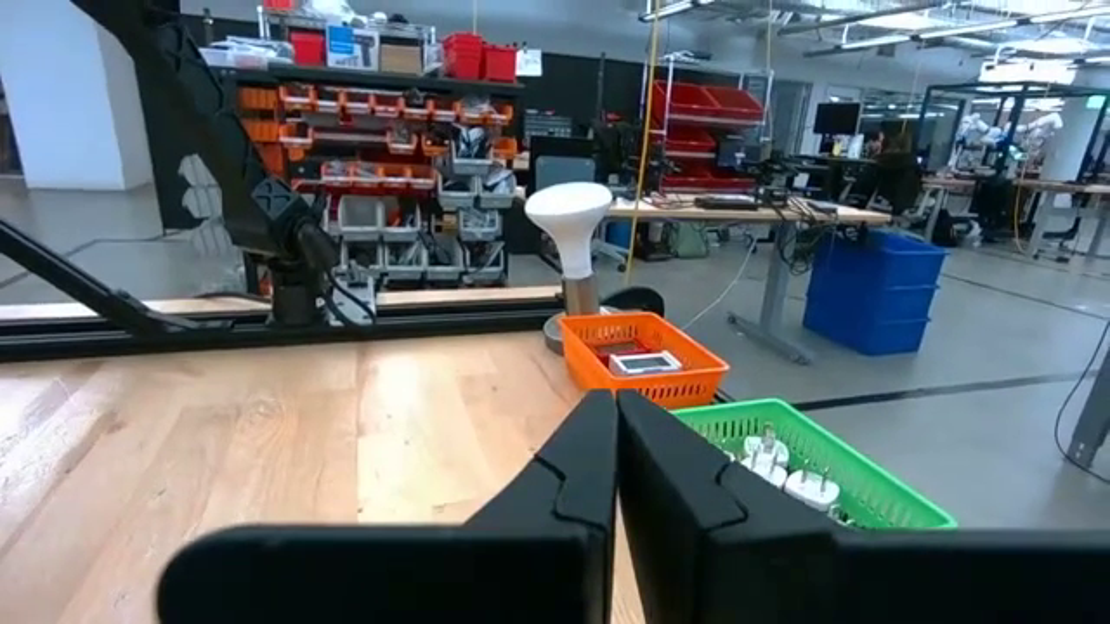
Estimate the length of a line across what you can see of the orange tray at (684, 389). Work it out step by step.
Real span ≈ 15.3 cm
Opposite edges: (565, 339), (724, 374)
Apparent span = √((724 − 565)² + (374 − 339)²) = 163 px
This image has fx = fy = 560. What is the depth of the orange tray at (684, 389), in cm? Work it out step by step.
Depth = focal length × real span ÷ apparent span = 560 × 15.3 ÷ 163 = 52.6 cm
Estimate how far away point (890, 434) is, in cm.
224.7
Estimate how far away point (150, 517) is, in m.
0.352
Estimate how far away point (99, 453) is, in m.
0.412
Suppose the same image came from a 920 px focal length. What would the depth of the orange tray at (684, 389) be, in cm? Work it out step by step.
Depth = focal length × real span ÷ apparent span = 920 × 15.3 ÷ 163 = 86.4 cm
